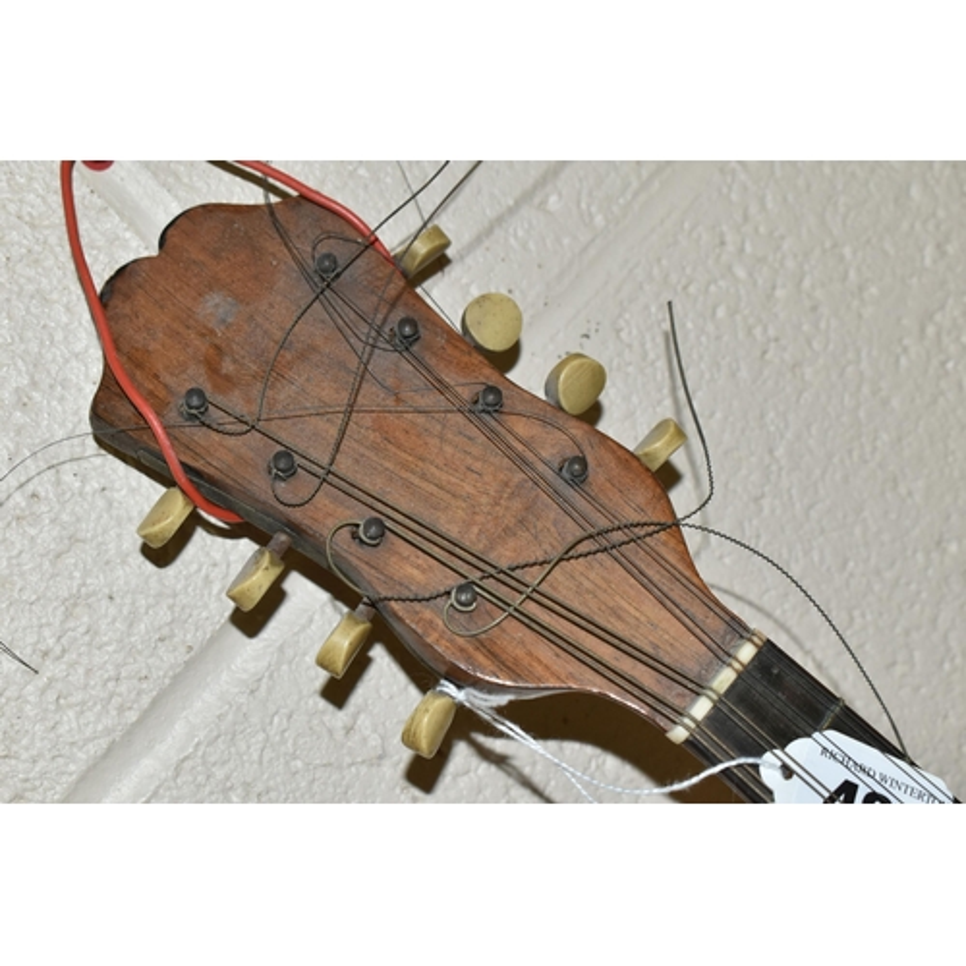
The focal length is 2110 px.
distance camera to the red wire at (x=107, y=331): 469mm
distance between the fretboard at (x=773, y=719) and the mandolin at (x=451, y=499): 88mm
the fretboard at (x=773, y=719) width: 33mm
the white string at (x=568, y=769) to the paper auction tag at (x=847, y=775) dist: 67mm
